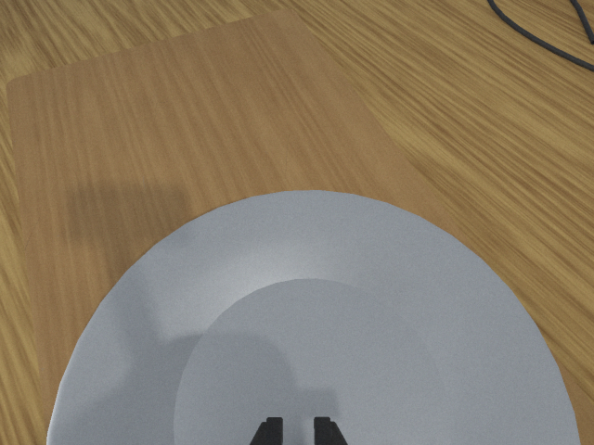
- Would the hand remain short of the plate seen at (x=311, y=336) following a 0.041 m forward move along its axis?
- yes
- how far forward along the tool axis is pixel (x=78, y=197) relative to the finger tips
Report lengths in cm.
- 12.3 cm
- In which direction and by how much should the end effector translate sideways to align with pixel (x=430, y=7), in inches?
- right 4.6 in
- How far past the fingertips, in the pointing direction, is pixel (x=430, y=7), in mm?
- 248 mm
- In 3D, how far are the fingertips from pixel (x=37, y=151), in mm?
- 249 mm
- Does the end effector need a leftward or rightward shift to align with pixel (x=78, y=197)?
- left
